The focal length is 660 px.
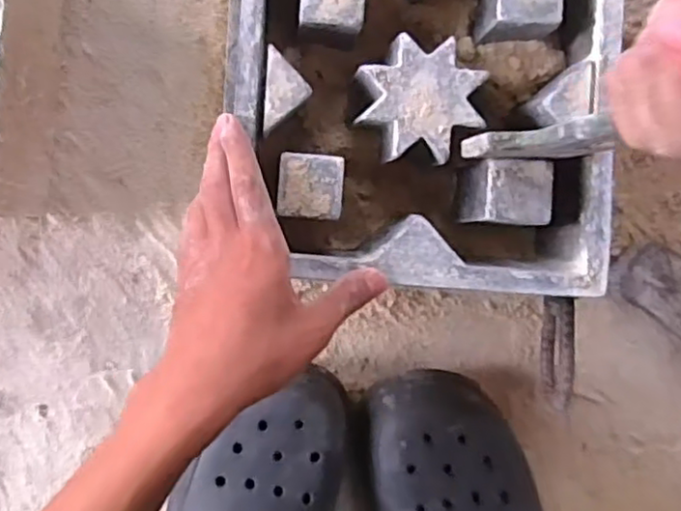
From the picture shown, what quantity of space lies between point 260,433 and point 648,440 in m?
0.313

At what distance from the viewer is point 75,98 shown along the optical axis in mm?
493

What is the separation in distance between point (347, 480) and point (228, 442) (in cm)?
11.5

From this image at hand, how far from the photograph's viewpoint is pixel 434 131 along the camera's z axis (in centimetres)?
40.0

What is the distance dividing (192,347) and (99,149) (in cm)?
24.1

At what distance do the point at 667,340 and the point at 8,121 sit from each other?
52.4 centimetres

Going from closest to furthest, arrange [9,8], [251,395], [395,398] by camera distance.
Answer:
[251,395]
[9,8]
[395,398]

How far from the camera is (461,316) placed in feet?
1.797

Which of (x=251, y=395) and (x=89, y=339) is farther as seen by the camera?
(x=89, y=339)

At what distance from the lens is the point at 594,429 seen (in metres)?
0.569

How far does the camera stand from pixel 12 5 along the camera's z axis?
404 mm

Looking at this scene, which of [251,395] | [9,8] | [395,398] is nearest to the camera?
[251,395]

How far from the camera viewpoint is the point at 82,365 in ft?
1.695

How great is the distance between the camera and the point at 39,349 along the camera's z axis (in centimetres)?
51.1

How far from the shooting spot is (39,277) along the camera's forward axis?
1.661ft

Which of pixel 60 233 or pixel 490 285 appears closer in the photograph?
pixel 490 285

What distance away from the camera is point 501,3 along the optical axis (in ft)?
1.296

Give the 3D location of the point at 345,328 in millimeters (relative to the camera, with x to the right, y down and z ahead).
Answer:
(1, 57, 542)

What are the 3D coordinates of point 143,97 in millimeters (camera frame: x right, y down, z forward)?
(-158, -126, 502)

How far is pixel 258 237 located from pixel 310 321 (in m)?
0.053

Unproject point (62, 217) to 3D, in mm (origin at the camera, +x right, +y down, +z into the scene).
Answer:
(-222, -30, 504)

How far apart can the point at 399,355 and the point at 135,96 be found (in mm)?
296

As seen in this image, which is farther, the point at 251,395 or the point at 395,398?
the point at 395,398
